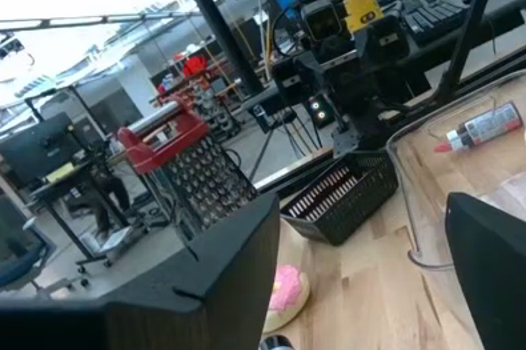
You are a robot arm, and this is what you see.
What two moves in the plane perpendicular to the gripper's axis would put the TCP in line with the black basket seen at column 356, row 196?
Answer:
2.7 centimeters right and 20.8 centimeters down
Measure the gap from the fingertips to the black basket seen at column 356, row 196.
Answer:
44.6 centimeters
